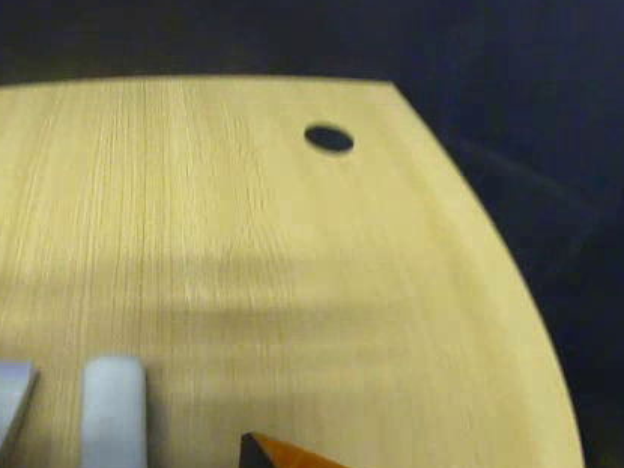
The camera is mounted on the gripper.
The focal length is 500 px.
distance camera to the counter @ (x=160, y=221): 356 millimeters
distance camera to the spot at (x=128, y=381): 233 millimeters
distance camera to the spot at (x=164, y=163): 411 millimeters
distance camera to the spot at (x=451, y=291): 374 millimeters
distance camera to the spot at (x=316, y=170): 448 millimeters
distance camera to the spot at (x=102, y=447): 198 millimeters
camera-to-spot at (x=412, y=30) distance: 489 millimeters
